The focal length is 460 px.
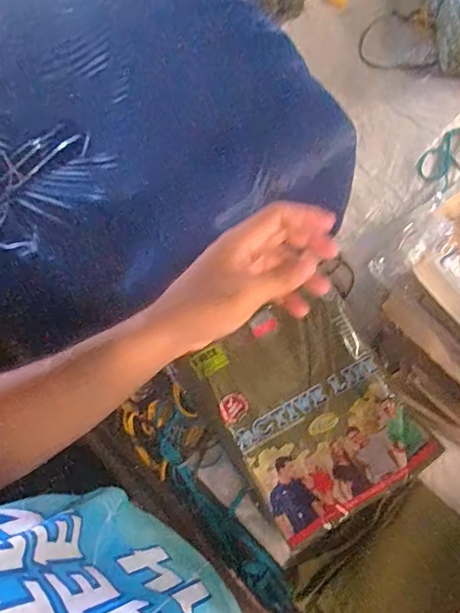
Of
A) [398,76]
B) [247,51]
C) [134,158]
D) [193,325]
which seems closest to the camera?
[193,325]

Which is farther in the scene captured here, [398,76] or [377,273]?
[398,76]

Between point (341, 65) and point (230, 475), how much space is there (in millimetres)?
690

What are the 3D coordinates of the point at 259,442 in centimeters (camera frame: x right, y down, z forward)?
(3.4, 15.8, 50.8)

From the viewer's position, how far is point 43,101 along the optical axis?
0.536m

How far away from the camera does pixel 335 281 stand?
663 mm

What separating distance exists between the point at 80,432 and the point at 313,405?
25.3cm

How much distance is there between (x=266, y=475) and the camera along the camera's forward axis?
19.55 inches

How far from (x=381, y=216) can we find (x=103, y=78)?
40.8 cm

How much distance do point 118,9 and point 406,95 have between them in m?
0.479

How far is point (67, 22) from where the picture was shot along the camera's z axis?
579mm

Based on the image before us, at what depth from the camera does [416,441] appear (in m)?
0.505

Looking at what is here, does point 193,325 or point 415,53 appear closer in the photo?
point 193,325

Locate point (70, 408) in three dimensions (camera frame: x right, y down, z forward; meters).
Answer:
(-0.132, 0.088, 0.391)

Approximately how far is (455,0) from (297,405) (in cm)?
67.9

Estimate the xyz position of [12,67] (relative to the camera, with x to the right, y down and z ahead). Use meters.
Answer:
(-0.218, -0.236, 0.551)

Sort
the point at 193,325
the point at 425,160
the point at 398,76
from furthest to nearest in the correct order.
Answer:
the point at 398,76, the point at 425,160, the point at 193,325

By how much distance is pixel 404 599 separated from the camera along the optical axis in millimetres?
456

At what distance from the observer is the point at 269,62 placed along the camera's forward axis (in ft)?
1.841

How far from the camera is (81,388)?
1.257 ft

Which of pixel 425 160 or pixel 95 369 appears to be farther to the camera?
pixel 425 160

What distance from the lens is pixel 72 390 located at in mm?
383

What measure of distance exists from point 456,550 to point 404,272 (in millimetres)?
344
